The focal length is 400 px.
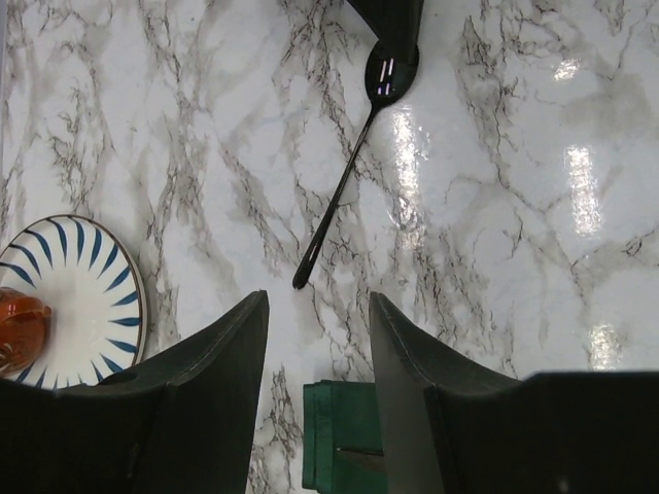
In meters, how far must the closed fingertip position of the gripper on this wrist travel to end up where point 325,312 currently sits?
0.170

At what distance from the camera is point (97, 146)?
40.2 centimetres

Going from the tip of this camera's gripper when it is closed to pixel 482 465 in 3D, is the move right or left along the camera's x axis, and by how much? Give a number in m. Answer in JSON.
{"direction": "right", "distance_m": 0.023}

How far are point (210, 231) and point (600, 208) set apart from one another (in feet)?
0.983

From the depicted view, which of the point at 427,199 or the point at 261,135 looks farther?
the point at 261,135

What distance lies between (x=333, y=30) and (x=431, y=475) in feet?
1.155

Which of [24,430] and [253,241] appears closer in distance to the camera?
[24,430]

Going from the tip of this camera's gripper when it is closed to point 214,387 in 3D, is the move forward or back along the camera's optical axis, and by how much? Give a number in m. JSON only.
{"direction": "back", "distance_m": 0.065}

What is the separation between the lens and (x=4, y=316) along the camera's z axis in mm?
335

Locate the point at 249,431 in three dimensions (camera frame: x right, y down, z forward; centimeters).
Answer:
(-2.4, 5.2, 11.7)

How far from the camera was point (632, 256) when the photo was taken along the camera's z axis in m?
0.259

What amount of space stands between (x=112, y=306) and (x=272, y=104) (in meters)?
0.233

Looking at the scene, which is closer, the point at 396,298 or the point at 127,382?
the point at 127,382

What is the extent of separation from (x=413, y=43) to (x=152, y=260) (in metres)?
0.285

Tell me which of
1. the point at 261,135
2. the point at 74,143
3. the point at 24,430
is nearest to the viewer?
the point at 24,430

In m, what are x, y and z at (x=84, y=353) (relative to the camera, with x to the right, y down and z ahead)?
(-0.231, 0.095, 0.373)

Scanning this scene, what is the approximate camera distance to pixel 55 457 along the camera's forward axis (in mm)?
42

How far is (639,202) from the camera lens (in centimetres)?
26.1

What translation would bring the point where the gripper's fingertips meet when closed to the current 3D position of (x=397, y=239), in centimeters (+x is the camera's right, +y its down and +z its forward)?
(5.6, -2.8, 15.6)

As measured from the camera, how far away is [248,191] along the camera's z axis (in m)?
0.346

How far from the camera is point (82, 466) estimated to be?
4.7 centimetres

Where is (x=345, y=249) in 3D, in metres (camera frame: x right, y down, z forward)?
(0.010, -0.002, 0.317)

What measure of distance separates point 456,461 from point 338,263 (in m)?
0.265

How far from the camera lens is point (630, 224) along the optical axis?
0.261 metres

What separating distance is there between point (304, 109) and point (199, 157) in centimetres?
10.6

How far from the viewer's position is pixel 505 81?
11.51 inches

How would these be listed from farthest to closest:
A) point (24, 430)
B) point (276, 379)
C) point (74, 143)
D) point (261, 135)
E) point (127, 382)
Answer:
point (74, 143) → point (261, 135) → point (276, 379) → point (127, 382) → point (24, 430)
